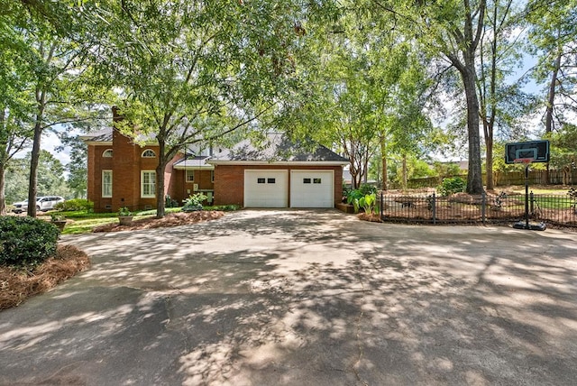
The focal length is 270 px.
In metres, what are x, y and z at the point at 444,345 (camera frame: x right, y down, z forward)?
(1.44, 1.40, 2.51)

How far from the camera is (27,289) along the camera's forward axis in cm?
370

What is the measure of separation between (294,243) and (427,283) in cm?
341

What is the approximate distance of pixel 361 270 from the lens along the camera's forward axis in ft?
15.5

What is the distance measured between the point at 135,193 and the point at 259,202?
7652 millimetres

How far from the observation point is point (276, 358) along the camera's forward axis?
2.35 metres

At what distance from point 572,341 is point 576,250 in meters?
5.00

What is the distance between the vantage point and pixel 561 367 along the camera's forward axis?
2.18m

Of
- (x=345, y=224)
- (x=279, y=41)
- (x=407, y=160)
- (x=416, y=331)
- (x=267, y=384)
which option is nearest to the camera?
(x=267, y=384)

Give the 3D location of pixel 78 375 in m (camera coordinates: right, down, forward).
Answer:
(-1.65, 1.44, 2.15)

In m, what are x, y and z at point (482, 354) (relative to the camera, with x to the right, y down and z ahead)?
(1.68, 1.40, 2.36)

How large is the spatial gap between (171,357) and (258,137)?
34.1 feet

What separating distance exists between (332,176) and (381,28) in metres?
9.16

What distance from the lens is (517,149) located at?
923 centimetres

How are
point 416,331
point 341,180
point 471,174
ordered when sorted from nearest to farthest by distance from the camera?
point 416,331, point 471,174, point 341,180

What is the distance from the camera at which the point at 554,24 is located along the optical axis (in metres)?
12.1

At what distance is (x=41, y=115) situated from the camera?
38.7 feet

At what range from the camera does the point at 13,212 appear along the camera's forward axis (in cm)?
1855

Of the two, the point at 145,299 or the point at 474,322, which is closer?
the point at 474,322

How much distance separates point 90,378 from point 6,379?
64 cm

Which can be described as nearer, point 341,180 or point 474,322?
point 474,322

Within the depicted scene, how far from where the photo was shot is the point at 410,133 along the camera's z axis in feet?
46.6

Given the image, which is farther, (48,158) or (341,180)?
(48,158)
